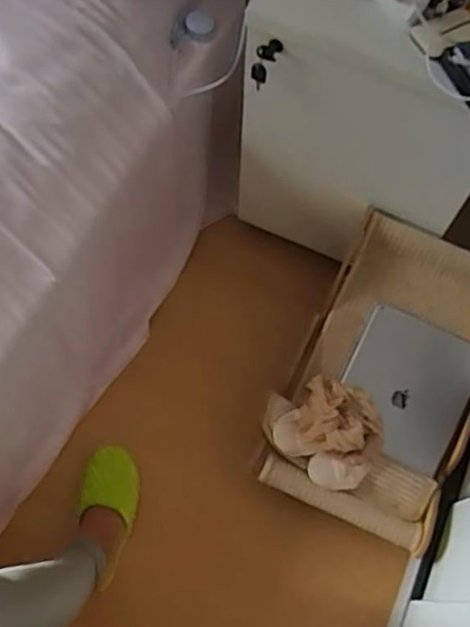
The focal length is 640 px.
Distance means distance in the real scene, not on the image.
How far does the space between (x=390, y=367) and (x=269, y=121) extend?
1.600 ft

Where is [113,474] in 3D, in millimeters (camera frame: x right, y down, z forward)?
(-217, 288, 1149)

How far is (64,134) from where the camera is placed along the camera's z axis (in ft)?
3.245

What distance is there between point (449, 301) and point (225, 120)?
512mm

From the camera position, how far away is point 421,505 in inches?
42.79

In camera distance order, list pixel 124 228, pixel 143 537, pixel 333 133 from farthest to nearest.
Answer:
pixel 143 537, pixel 124 228, pixel 333 133

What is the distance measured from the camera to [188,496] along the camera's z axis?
1.240m

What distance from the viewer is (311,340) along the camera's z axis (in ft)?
3.912

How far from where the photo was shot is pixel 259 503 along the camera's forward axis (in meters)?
1.225

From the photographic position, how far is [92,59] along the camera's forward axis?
1047 mm

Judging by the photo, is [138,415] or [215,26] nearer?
[215,26]

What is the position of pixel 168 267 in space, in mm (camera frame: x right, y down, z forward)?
(-127, -88, 1237)

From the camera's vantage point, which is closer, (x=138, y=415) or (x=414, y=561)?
(x=414, y=561)

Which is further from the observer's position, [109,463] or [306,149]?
[109,463]

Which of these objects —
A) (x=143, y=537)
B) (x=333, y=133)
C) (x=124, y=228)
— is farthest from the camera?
(x=143, y=537)

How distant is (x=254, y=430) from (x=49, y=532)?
0.422 m

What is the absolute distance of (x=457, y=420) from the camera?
3.707 feet

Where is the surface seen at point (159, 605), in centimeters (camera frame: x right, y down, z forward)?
(-14.0, 54.5, 119.4)

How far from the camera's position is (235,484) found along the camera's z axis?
1230 mm

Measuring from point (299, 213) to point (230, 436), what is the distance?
44.6 cm

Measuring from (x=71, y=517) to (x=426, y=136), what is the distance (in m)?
0.920

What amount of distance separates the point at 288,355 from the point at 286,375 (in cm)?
3.9

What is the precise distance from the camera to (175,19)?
109.2 centimetres
